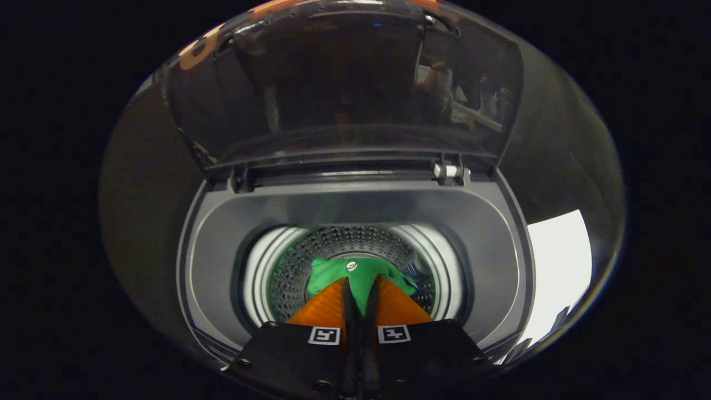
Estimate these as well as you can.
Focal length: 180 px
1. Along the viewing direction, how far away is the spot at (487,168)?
about 17.8 centimeters
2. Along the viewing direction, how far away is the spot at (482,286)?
about 15.7 centimeters
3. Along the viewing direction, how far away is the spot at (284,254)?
about 22.6 centimeters
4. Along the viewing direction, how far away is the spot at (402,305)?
about 9.2 centimeters
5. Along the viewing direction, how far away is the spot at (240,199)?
about 17.1 centimeters
